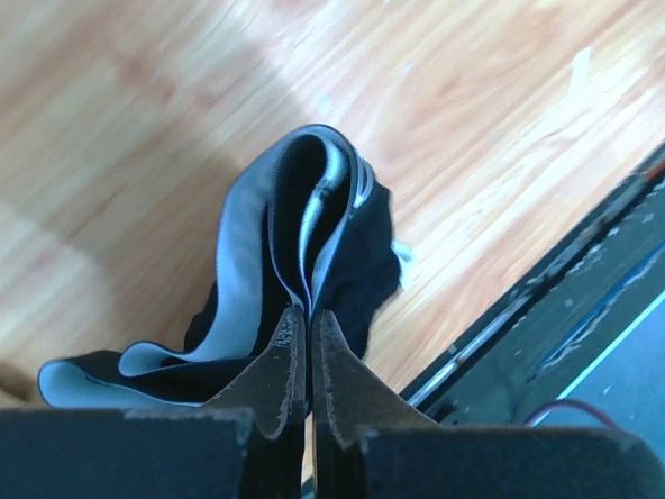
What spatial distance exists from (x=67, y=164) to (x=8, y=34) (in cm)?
5.8

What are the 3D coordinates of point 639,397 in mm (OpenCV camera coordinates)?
(341, 165, 544)

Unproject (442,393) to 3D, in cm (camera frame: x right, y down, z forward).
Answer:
(9.1, 12.0, 40.3)

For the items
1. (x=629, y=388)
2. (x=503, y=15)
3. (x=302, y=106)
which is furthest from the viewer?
(x=629, y=388)

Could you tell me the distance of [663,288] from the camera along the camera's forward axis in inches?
19.17

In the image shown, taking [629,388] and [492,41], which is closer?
[492,41]

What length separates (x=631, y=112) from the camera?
0.385 metres

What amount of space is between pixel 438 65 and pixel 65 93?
0.204 metres

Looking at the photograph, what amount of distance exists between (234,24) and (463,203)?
19.0cm

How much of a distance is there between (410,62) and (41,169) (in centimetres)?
20.5

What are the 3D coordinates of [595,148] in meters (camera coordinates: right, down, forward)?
(0.202, -0.077, 0.381)

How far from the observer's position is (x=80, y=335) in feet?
0.832

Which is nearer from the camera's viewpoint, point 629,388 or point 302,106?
point 302,106

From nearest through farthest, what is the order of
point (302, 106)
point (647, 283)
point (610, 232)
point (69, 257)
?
point (69, 257), point (302, 106), point (610, 232), point (647, 283)

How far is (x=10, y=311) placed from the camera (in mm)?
234

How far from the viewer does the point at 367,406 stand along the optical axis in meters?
0.078

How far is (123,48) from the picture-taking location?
8.64 inches

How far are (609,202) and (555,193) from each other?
6.9 centimetres

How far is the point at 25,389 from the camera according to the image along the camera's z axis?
0.816ft

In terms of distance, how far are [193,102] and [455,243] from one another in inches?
7.98

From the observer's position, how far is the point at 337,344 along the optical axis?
11.2 cm

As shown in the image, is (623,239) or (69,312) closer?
(69,312)

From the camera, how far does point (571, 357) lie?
45.8 centimetres
